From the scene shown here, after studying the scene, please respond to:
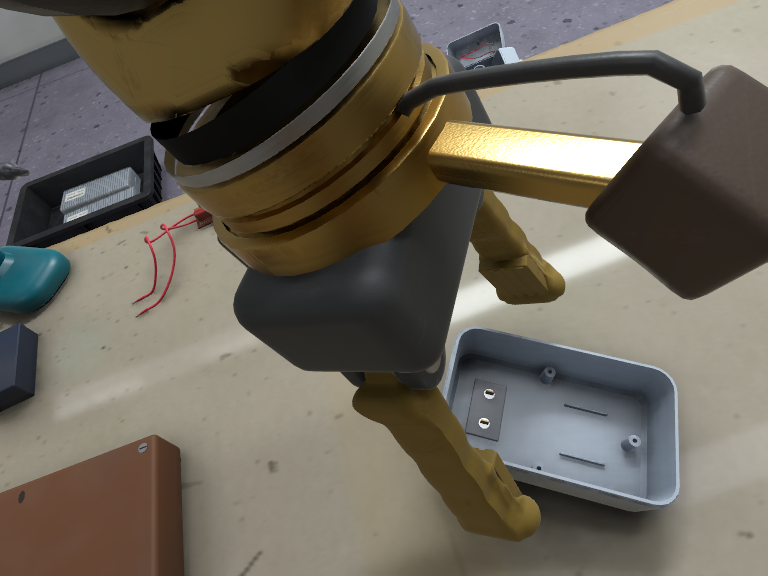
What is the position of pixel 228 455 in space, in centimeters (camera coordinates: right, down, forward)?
(-8.8, 9.4, 28.7)

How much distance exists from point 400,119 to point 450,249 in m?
0.04

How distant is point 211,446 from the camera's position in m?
0.29

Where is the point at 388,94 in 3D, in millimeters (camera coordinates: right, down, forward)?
(1, -36, 96)

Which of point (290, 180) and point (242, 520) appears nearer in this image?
point (290, 180)

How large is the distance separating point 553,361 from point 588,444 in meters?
0.04

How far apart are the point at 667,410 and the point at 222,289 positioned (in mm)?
280

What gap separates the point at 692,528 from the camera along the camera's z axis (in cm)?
21.6

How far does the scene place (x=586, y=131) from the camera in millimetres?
363

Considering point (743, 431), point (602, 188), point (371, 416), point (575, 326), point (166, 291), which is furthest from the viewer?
point (166, 291)

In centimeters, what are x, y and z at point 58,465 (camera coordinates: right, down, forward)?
(-19.8, 10.8, 31.0)

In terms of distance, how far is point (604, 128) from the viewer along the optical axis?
0.36 meters

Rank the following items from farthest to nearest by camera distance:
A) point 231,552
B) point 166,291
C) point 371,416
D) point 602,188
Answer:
point 166,291, point 231,552, point 371,416, point 602,188

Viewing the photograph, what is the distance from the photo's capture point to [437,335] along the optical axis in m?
0.12

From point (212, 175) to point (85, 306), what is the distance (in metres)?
0.35

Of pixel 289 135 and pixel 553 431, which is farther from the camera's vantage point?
pixel 553 431

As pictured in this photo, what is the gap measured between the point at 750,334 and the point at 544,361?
4.21 inches

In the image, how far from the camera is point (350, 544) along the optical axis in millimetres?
245

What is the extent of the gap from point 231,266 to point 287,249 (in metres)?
0.28

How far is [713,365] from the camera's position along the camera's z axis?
25.2 cm

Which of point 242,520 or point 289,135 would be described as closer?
point 289,135

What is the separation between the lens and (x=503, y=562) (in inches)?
8.89

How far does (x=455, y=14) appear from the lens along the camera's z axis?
190.0 centimetres
